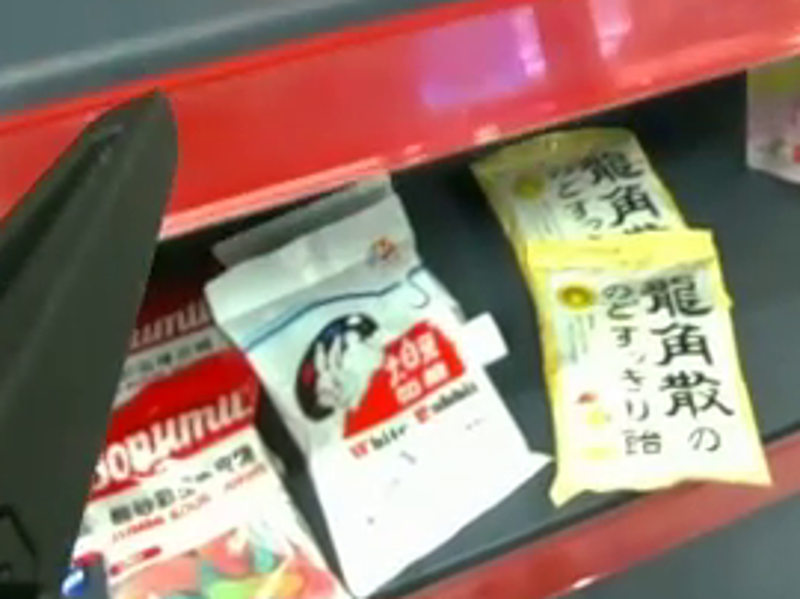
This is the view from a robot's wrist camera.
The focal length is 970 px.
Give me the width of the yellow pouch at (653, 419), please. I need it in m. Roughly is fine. around 0.12 m
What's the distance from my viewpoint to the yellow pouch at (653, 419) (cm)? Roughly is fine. around 60 cm
